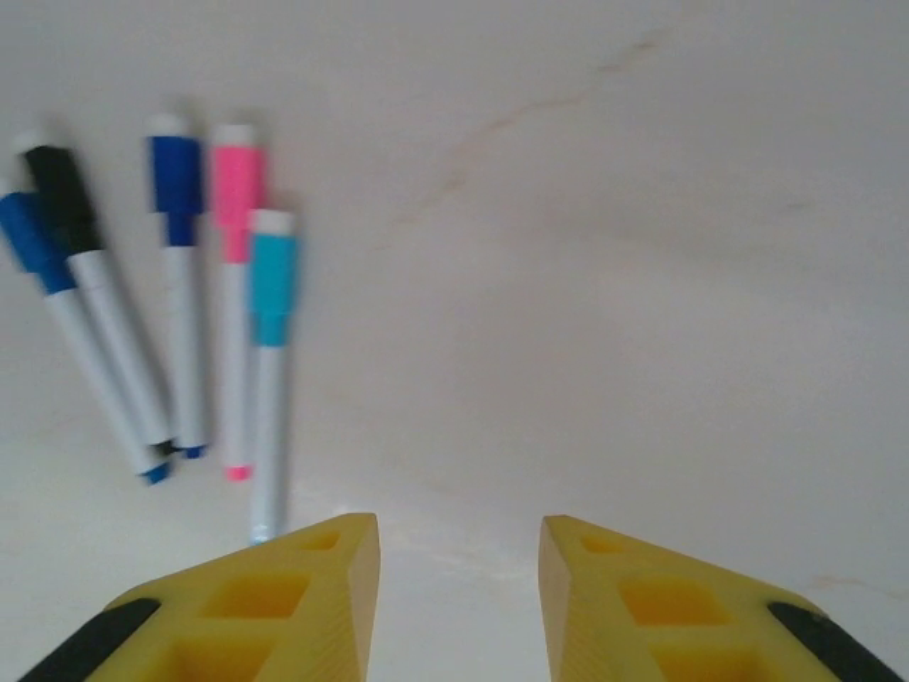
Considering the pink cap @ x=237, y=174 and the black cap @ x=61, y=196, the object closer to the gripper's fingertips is the pink cap.
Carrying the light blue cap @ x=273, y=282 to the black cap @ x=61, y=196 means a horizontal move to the left in the frame.
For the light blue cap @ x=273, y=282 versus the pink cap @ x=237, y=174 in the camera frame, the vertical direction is down.
